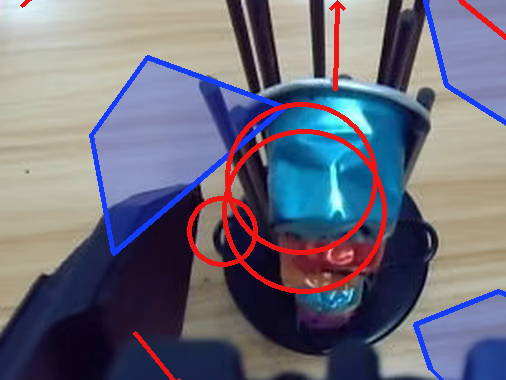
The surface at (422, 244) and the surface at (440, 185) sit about 3.9cm from each other.
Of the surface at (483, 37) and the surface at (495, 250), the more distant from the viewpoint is the surface at (483, 37).
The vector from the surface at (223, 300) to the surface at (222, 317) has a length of 0.9cm.
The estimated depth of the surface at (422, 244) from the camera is 28.3cm.
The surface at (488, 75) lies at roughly 31.9cm from the camera.
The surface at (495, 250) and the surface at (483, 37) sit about 14.0cm from each other.
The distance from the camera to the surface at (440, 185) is 29.8cm.
